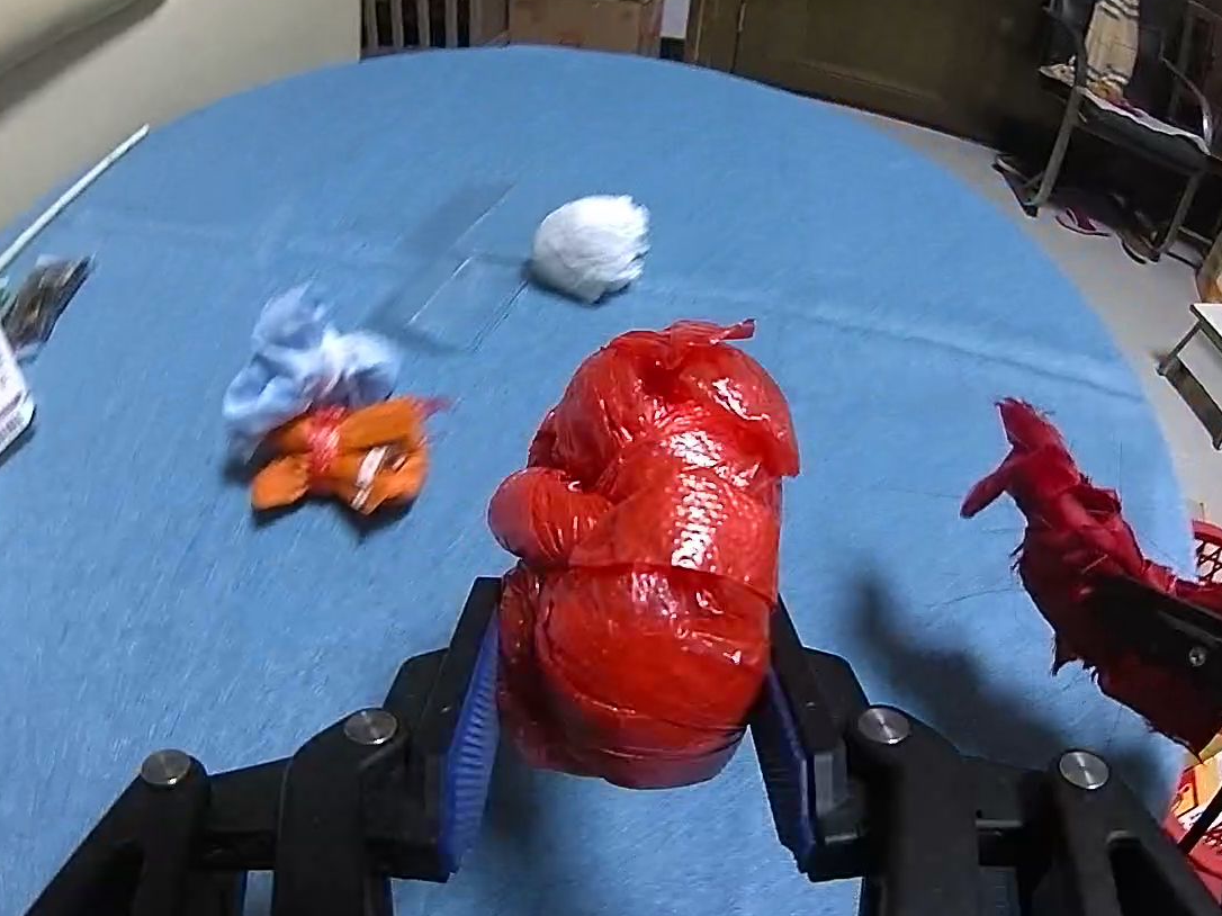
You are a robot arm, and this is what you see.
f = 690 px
<question>The light blue wad stays put; if you carried the white paper ball there, would you move it right or left across the image?</question>
<answer>Left</answer>
<question>To put the knotted red plastic bag at pixel [652, 559] where the orange wrapper is, should it go right or left in the photo?</question>
<answer>Left</answer>
<question>From the camera's point of view, does the white paper ball need to move closer or farther to get to the knotted red plastic bag at pixel [652, 559]?</question>
<answer>Closer</answer>
<question>Is the white paper ball too wide to fit between gripper fingers that open to 1 inch?</question>
<answer>Yep</answer>
<question>Destination is the light blue wad. Moving the knotted red plastic bag at pixel [652, 559] there: closer to the camera or farther from the camera?</question>
<answer>Farther</answer>
<question>With the white paper ball as the fixed target, is the knotted red plastic bag at pixel [652, 559] moved down or up in the image?</question>
<answer>Up</answer>
